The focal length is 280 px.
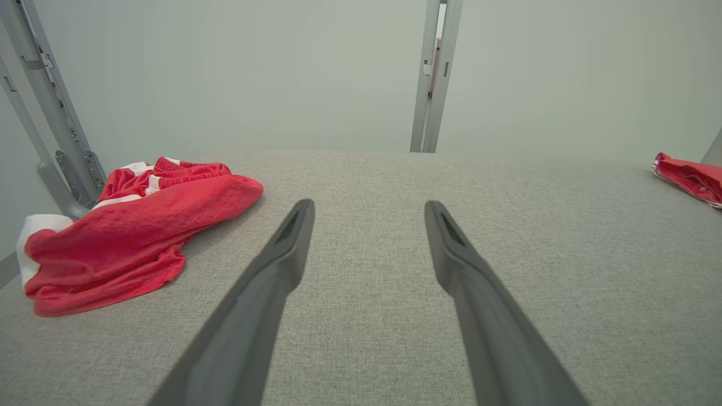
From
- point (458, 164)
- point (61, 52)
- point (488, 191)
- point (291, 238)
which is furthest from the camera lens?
point (61, 52)

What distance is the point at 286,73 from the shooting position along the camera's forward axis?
0.732 m

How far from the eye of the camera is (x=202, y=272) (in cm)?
24.7

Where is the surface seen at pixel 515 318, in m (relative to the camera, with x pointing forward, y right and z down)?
(0.060, 0.034, 0.028)

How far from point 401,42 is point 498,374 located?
2.540ft

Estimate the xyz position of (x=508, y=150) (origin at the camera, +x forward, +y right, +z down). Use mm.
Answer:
(834, 450, -128)

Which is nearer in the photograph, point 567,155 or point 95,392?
point 95,392

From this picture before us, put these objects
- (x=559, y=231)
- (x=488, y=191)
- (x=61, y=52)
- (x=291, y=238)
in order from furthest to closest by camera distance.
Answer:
(x=61, y=52) → (x=488, y=191) → (x=559, y=231) → (x=291, y=238)

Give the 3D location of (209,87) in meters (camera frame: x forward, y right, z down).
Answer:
(0.747, -0.418, -0.292)

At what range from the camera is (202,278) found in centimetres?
24.1

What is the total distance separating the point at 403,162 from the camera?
46.6 cm

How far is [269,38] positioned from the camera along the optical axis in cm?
68.9

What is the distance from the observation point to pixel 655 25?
0.661 meters

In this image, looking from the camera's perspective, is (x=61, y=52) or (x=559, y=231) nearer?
(x=559, y=231)

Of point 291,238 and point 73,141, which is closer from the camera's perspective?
point 291,238

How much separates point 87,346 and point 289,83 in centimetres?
69.4

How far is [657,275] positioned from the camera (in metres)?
0.255

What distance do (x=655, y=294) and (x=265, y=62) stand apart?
0.834m

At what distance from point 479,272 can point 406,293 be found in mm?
174

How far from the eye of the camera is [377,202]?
34.5cm

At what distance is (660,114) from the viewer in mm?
777

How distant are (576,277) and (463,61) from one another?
0.629 m

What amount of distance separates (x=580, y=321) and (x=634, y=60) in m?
0.878
